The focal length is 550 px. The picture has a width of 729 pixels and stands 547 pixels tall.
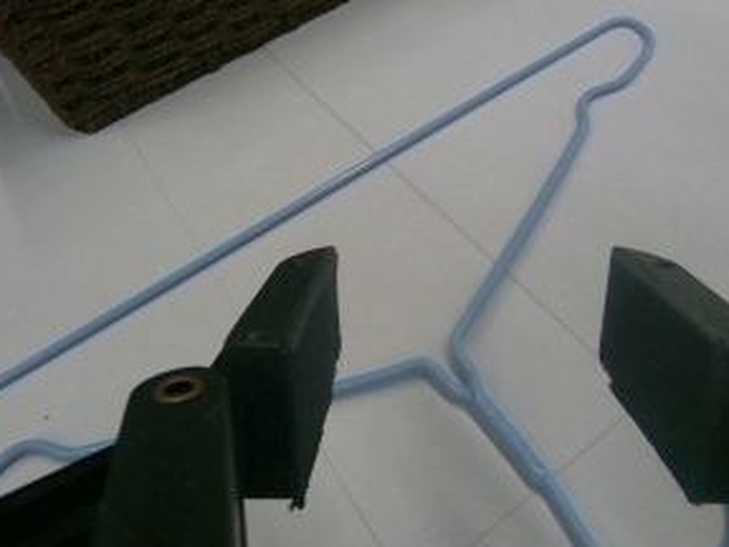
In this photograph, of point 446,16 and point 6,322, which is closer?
point 6,322

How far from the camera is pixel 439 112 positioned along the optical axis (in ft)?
0.879

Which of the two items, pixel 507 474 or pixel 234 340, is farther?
pixel 507 474

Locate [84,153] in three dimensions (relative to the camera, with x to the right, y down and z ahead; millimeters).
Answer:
(-148, -64, 309)

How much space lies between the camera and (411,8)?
0.327 metres

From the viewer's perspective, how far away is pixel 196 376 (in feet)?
0.238

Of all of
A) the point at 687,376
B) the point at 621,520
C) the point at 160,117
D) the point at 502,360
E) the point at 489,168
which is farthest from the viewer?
the point at 160,117

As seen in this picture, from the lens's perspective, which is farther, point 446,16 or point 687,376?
point 446,16

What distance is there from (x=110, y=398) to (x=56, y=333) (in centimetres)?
4.6

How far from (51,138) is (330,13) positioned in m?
0.175

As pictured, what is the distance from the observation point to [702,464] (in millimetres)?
70

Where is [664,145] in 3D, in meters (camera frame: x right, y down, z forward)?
(0.130, -0.055, 0.225)

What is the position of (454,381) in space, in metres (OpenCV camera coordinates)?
(0.031, 0.036, 0.185)

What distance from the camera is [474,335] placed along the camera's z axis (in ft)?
0.641

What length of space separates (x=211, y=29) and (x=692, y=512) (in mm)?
317

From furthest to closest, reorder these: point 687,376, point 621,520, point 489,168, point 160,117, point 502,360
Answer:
point 160,117, point 489,168, point 502,360, point 621,520, point 687,376

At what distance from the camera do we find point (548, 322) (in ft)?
0.627

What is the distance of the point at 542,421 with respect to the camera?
0.564 ft

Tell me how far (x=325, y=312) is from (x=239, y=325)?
17mm

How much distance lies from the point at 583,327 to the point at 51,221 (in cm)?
25.0

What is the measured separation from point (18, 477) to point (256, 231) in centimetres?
12.2

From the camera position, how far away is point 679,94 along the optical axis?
24.0 cm

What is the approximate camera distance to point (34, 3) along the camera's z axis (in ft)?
0.872
